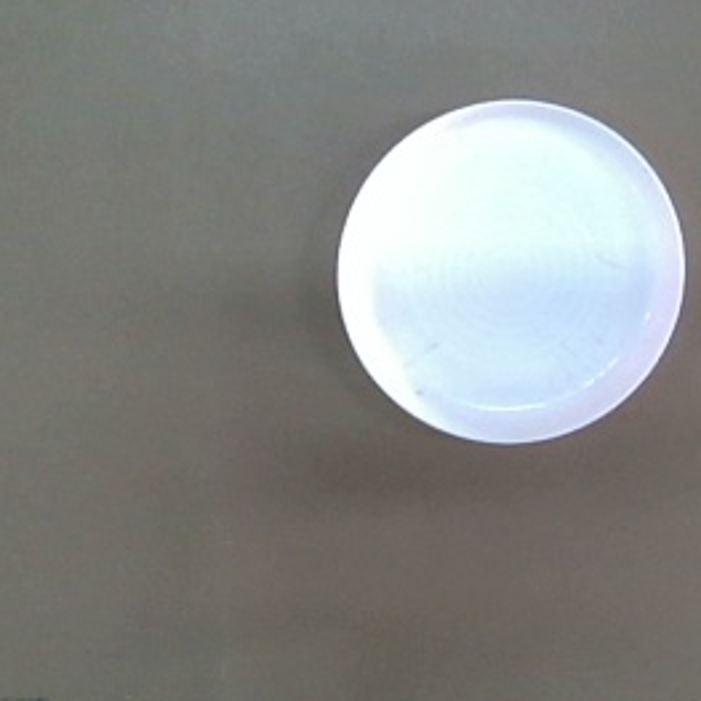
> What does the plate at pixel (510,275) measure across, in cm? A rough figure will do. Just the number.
18
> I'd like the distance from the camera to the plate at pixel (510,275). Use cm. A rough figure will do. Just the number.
57
